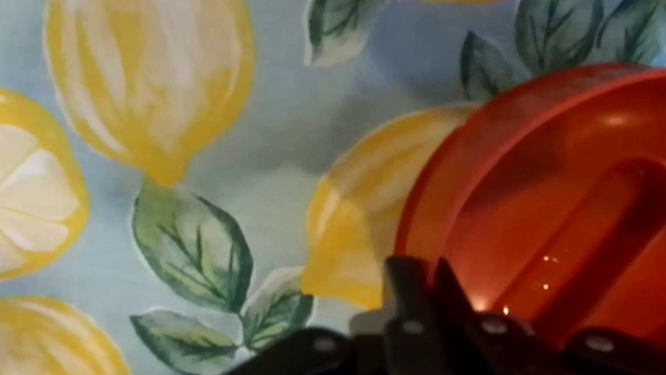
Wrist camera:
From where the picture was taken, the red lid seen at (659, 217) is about 208 millimetres away.
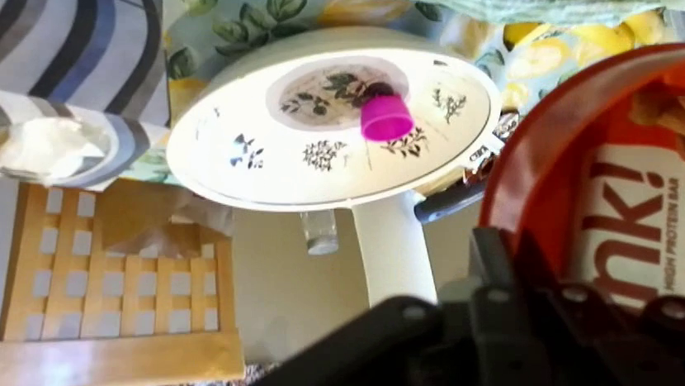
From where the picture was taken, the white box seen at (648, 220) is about 161 millimetres away.
